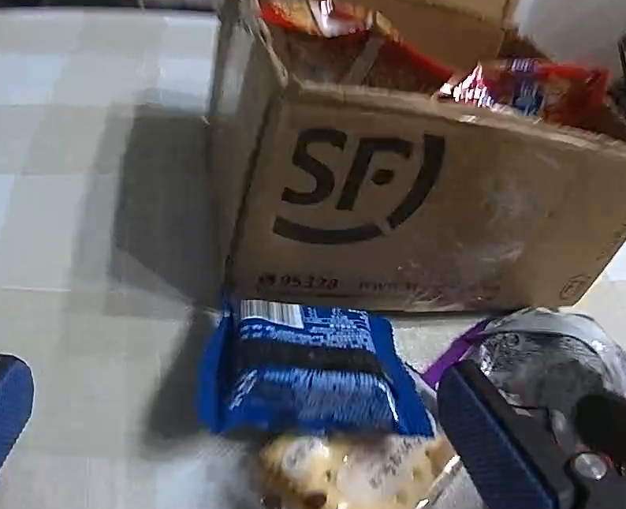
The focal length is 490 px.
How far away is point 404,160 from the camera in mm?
166

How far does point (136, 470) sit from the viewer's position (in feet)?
0.498

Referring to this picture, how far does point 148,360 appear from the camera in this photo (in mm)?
183

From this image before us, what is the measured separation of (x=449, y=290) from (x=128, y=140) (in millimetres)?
201

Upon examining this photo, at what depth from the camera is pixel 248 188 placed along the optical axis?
0.169 metres

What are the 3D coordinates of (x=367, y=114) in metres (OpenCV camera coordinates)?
(0.018, -0.044, 0.151)

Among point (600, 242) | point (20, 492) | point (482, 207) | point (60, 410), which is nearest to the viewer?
point (20, 492)

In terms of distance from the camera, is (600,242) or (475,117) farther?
(600,242)

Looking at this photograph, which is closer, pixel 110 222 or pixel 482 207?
pixel 482 207

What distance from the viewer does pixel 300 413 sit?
0.520 feet

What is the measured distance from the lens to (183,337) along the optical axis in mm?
195

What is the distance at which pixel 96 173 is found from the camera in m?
0.246

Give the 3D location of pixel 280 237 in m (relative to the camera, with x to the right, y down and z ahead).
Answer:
(-0.012, -0.006, 0.185)

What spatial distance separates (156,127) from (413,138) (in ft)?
0.619

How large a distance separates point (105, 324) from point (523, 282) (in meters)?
0.202

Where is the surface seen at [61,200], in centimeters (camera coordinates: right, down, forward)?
(-12.9, -2.7, 22.6)

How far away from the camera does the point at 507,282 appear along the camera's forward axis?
233mm

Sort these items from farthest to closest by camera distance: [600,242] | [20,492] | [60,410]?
[600,242]
[60,410]
[20,492]

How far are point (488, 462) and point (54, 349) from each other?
0.533 ft

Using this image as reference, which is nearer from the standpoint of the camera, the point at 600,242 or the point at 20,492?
the point at 20,492

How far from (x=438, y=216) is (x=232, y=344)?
9.4 centimetres

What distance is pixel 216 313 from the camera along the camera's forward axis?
0.208 meters

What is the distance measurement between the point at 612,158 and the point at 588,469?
0.160 metres
